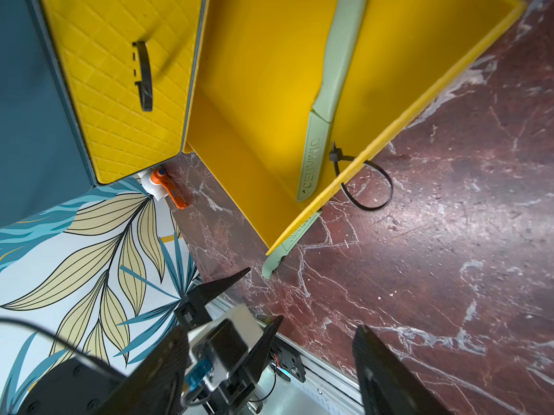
depth reading for the bottom drawer at pixel (257, 172) = 24.1 centimetres
point (126, 65) depth from viewpoint = 12.1 centimetres
sensor-to-point (280, 300) distance = 38.6 centimetres
3D distance between the bottom drawer at pixel (257, 172) and point (29, 33) = 17.6 centimetres
estimated 3D distance, point (126, 239) to point (126, 65) = 56.5 centimetres
